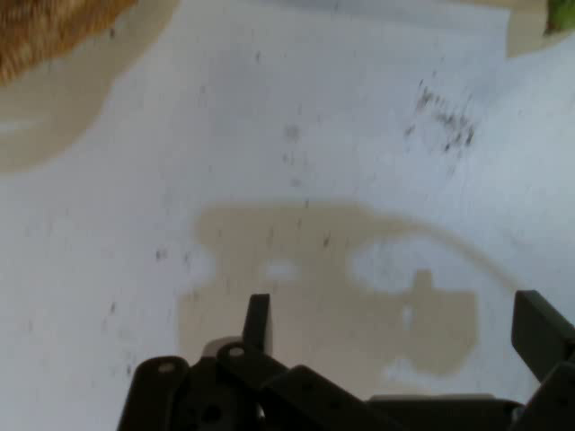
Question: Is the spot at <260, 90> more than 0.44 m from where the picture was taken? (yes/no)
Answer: No.

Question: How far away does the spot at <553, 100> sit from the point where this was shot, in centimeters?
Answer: 24.9 cm.

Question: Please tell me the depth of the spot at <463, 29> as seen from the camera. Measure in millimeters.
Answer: 254 mm.

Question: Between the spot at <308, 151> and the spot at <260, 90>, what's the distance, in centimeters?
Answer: 3.8 cm.

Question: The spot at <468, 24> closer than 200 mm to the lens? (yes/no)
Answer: No.

